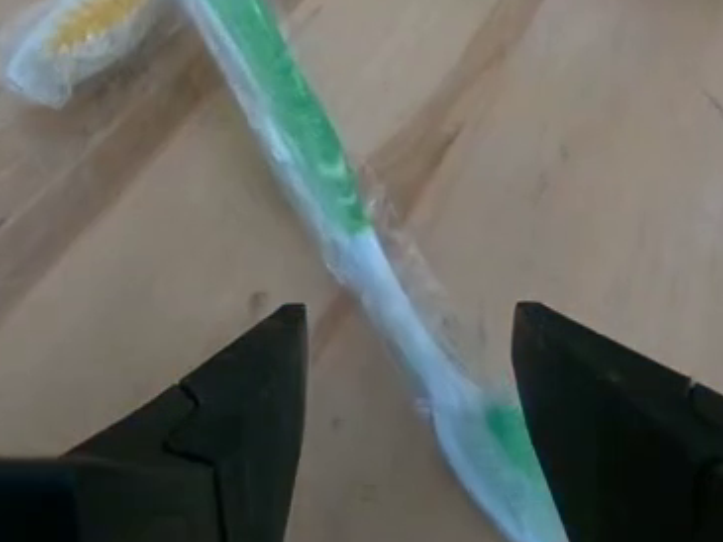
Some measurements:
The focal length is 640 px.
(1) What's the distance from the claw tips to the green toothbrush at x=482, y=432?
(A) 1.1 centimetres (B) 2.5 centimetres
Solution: B
